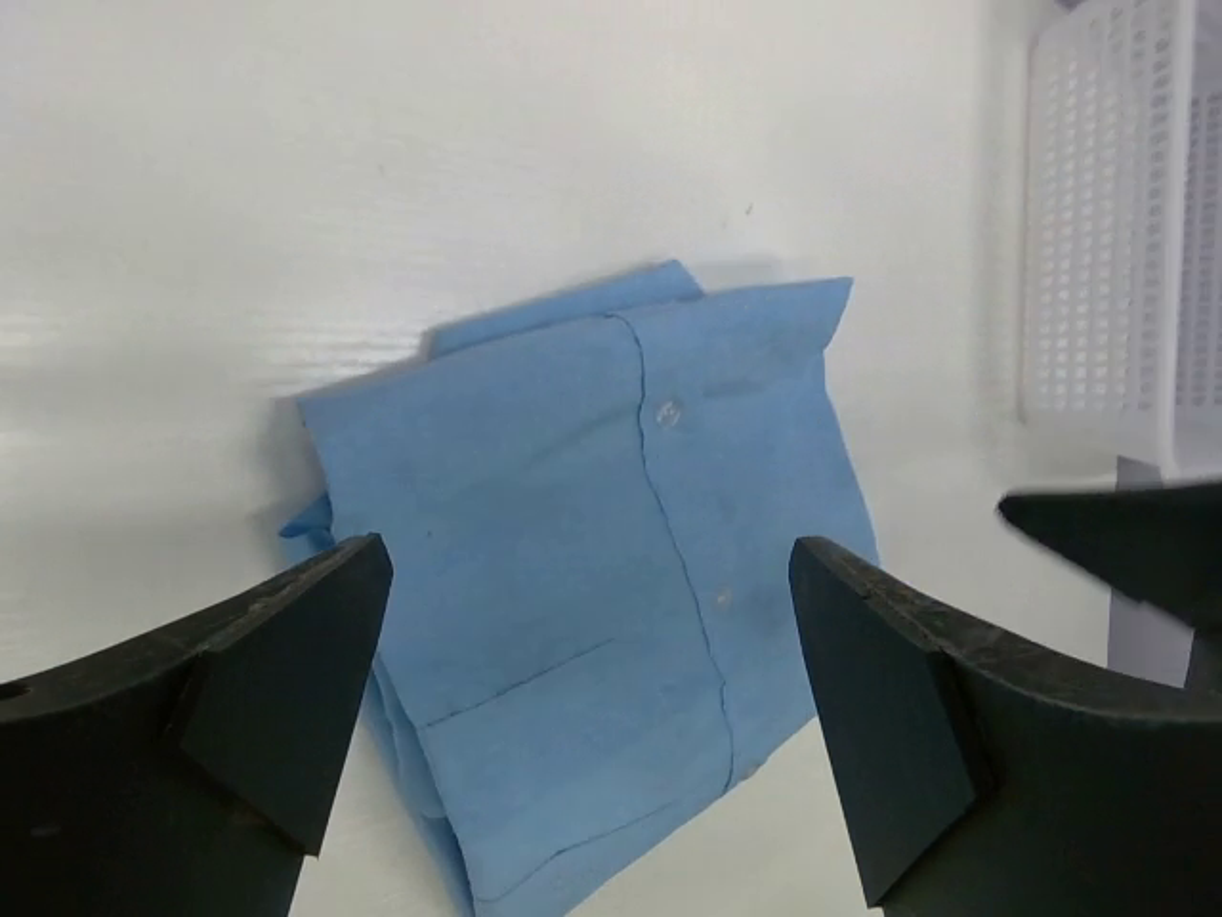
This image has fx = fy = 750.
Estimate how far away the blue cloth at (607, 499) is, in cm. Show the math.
True size ≈ 22.6 cm
Opposite edges: (521, 311), (737, 780)
Apparent size = √((737 - 521)² + (780 - 311)²) = 516 px
Distance from the camera = focal length · true size / apparent size = 750 · 22.6 / 516 = 32.8 cm
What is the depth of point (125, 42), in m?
0.21
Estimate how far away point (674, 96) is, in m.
0.33
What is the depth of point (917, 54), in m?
0.43
